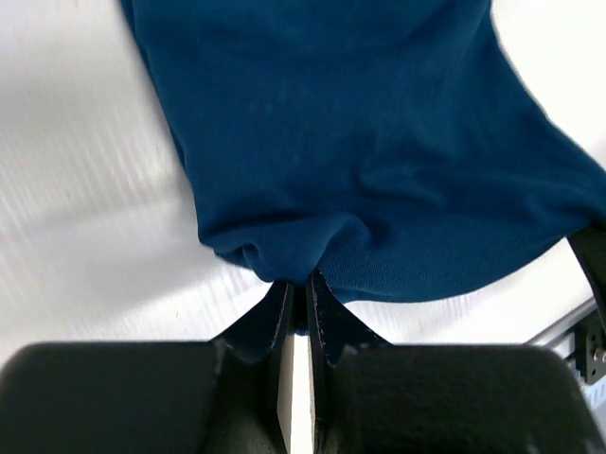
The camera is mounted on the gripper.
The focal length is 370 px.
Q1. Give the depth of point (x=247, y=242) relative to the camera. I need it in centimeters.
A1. Its depth is about 15.2 centimeters.

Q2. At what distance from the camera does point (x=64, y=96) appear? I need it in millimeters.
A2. 148 millimeters, roughly.

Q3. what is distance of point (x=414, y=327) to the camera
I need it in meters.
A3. 0.250 meters, roughly.

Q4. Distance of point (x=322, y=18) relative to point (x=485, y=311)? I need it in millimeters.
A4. My estimate is 232 millimeters.

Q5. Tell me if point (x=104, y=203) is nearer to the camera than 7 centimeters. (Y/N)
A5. N

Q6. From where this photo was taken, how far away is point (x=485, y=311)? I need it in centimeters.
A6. That's 27.5 centimeters.

